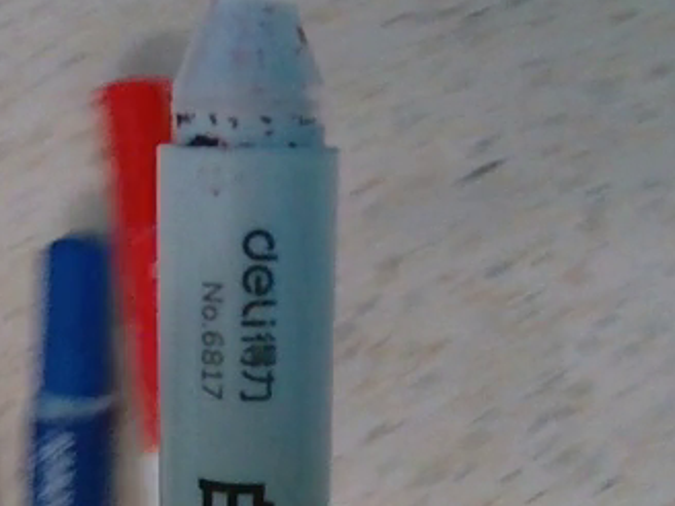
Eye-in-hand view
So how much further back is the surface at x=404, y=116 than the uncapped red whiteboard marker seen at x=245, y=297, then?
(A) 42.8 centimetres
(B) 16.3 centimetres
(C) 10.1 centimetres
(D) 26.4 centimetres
(C) 10.1 centimetres
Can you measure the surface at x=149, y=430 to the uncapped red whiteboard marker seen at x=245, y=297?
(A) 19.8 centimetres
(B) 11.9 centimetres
(B) 11.9 centimetres
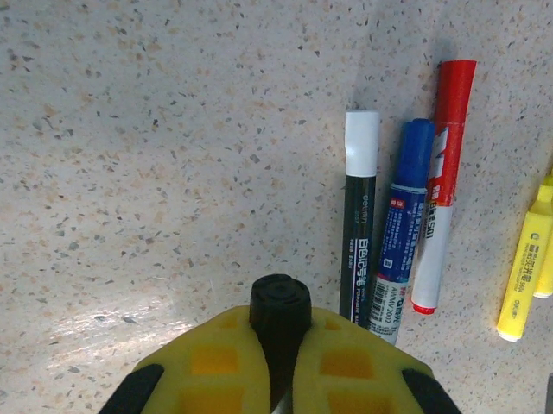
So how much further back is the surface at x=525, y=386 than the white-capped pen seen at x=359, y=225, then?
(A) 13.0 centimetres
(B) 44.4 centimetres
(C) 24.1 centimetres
(A) 13.0 centimetres
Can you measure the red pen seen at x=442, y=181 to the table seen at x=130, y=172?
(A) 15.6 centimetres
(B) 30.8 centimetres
(A) 15.6 centimetres
